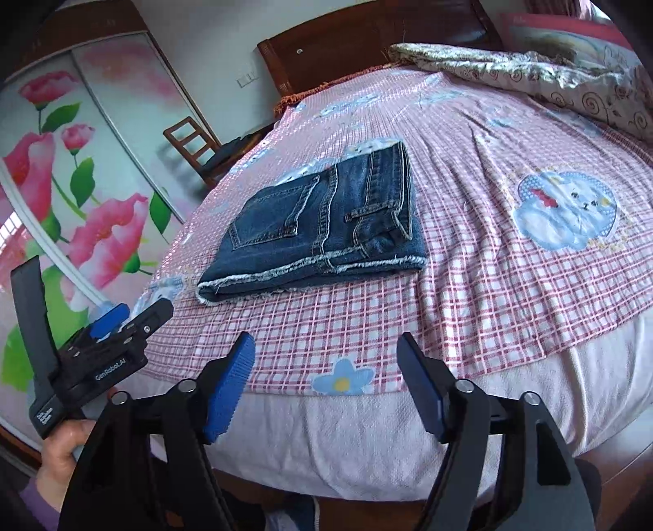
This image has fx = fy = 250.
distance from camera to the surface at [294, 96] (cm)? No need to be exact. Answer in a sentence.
The surface at [294, 96] sits 122 cm from the camera.
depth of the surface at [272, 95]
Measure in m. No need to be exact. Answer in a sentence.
Measured from the camera, the surface at [272, 95] is 1.61 m away.
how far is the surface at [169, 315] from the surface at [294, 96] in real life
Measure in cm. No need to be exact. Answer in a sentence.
A string stretched from the surface at [294, 96] to the surface at [169, 315] would measure 150 cm.
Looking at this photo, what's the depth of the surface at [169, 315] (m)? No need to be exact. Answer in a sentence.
The distance between the lens and the surface at [169, 315] is 0.19 m.
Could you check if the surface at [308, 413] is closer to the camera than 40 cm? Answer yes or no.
Yes
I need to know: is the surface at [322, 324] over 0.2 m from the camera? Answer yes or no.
Yes
